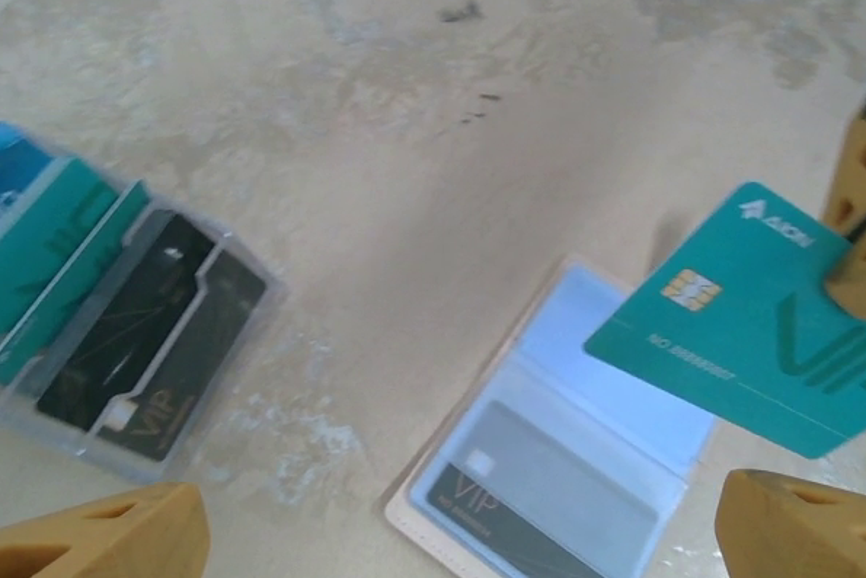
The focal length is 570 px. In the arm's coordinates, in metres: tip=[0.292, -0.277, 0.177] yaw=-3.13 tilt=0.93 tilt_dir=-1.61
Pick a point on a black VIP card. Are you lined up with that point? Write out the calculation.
Black VIP card: at (465, 503)
Spot straight below the gripper: (427, 548)
Offset right in the image ≈ 0.015 m
Offset up in the image ≈ 0.018 m
Image right, in the arm's axes = (cos(yaw), sin(yaw)) = (cos(-3.13), sin(-3.13)) = (-1.000, -0.012)
Image up, in the arm's axes = (-sin(yaw), cos(yaw)) = (0.012, -1.000)
Move = offset right × image right + offset up × image up = 0.015 × (-1.000, -0.012) + 0.018 × (0.012, -1.000) = (-0.015, -0.018) m
Target = tip + move = (0.292, -0.277) + (-0.015, -0.018) = (0.277, -0.295) m
Length of the move = √((-0.015)² + (-0.018)²) = 0.023 m
Lined up (within 0.02 m)? 0.023 ≥ 0.02, so no
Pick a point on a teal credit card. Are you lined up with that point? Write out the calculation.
Teal credit card: at (734, 328)
Spot straight below the gripper: (427, 548)
Offset right in the image ≈ 0.066 m
Offset up in the image ≈ 0.041 m
Image right, in the arm's axes = (cos(yaw), sin(yaw)) = (cos(-3.13), sin(-3.13)) = (-1.000, -0.012)
Image up, in the arm's axes = (-sin(yaw), cos(yaw)) = (0.012, -1.000)
Move = offset right × image right + offset up × image up = 0.066 × (-1.000, -0.012) + 0.041 × (0.012, -1.000) = (-0.066, -0.042) m
Target = tip + move = (0.292, -0.277) + (-0.066, -0.042) = (0.226, -0.319) m
Length of the move = √((-0.066)² + (-0.042)²) = 0.078 m
Lined up (within 0.02 m)? 0.078 ≥ 0.02, so no
